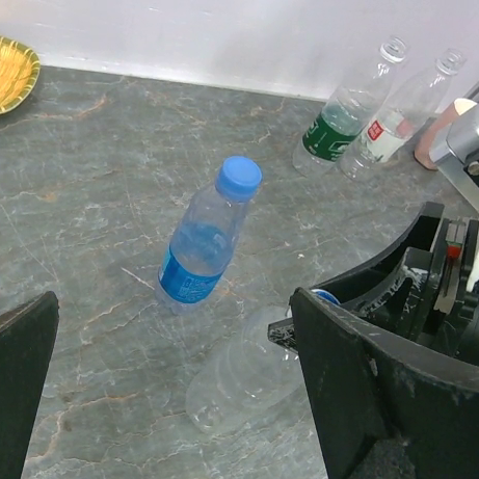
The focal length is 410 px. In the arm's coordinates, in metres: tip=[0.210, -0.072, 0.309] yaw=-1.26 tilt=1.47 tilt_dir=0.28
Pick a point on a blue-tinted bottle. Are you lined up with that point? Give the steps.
Blue-tinted bottle: at (205, 239)
Going straight down, the gripper lands at: (101, 435)
Offset right in the picture: about 0.061 m
Offset up in the picture: about 0.134 m
Picture right, in the arm's axes = (cos(yaw), sin(yaw)) = (cos(-1.26), sin(-1.26)) = (0.306, -0.952)
Picture up, in the arm's axes = (-sin(yaw), cos(yaw)) = (0.952, 0.306)
Move = offset right * picture right + offset up * picture up = 0.061 * (0.306, -0.952) + 0.134 * (0.952, 0.306) = (0.146, -0.017) m
Goal = tip + move = (0.210, -0.072) + (0.146, -0.017) = (0.356, -0.089) m
Distance to move = sqrt(0.146^2 + (-0.017)^2) = 0.147 m
Lined up (within 0.02 m)? 0.147 >= 0.02, so no
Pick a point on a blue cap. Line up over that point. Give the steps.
Blue cap: at (239, 177)
Going straight down, the gripper lands at: (101, 435)
Offset right in the picture: about 0.068 m
Offset up in the picture: about 0.147 m
Picture right, in the arm's axes = (cos(yaw), sin(yaw)) = (cos(-1.26), sin(-1.26)) = (0.306, -0.952)
Picture up, in the arm's axes = (-sin(yaw), cos(yaw)) = (0.952, 0.306)
Move = offset right * picture right + offset up * picture up = 0.068 * (0.306, -0.952) + 0.147 * (0.952, 0.306) = (0.161, -0.020) m
Goal = tip + move = (0.210, -0.072) + (0.161, -0.020) = (0.371, -0.092) m
Distance to move = sqrt(0.161^2 + (-0.020)^2) = 0.162 m
Lined up to begin with (within 0.02 m)? 0.162 >= 0.02, so no
